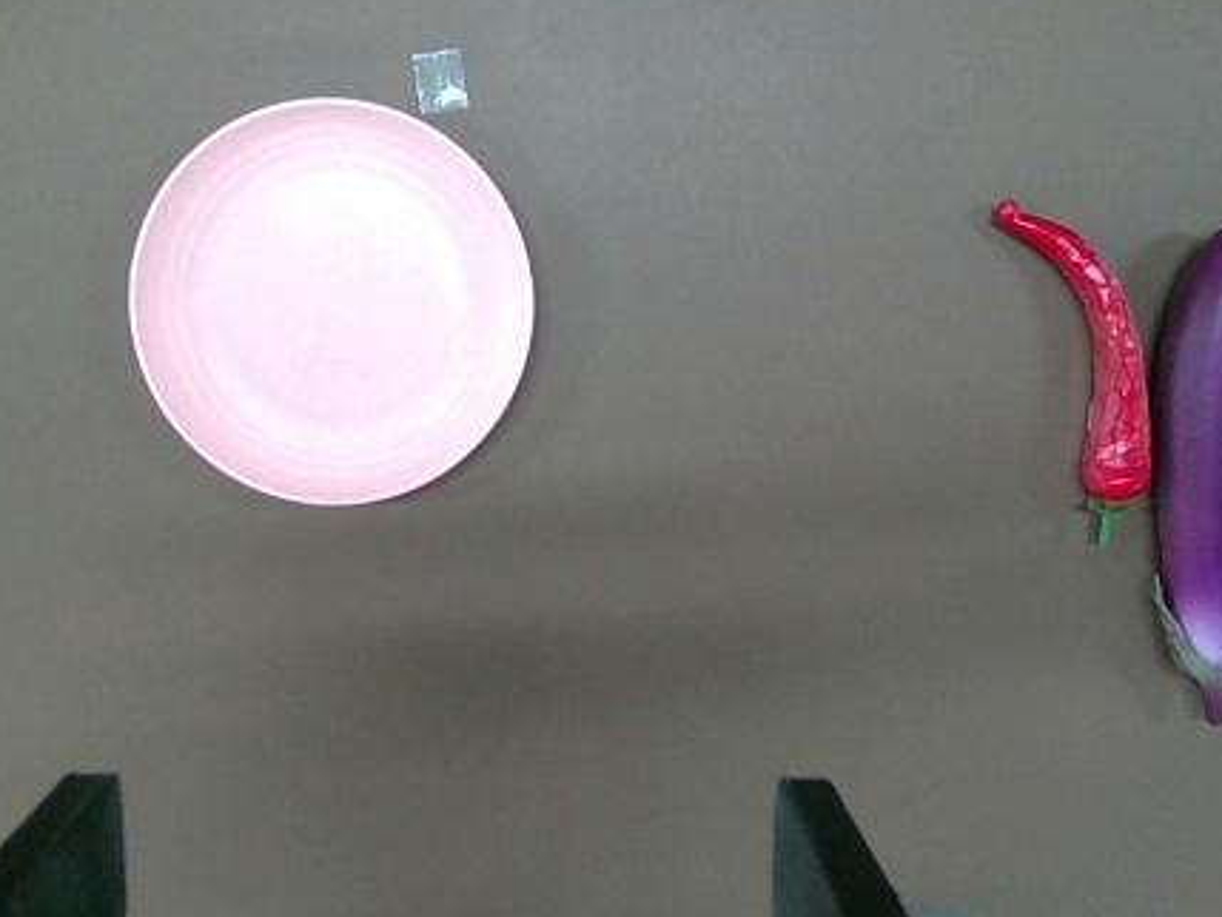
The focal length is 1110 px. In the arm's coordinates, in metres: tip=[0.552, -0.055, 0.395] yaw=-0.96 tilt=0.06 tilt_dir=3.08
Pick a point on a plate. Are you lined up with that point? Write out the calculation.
Plate: at (331, 266)
Spot straight below the gripper: (531, 401)
Error right in the image: about -0.099 m
Error up in the image: about 0.070 m
Image right, in the arm's axes = (cos(yaw), sin(yaw)) = (cos(-0.96), sin(-0.96)) = (0.574, -0.819)
Image up, in the arm's axes = (-sin(yaw), cos(yaw)) = (0.819, 0.574)
Move = error right * image right + error up * image up = -0.099 * (0.574, -0.819) + 0.070 * (0.819, 0.574) = (0.001, 0.121) m
New position = tip + move = (0.552, -0.055) + (0.001, 0.121) = (0.553, 0.066) m
Length of the move = sqrt(0.001^2 + 0.121^2) = 0.121 m
Lined up (within 0.02 m)? 0.121 >= 0.02, so no
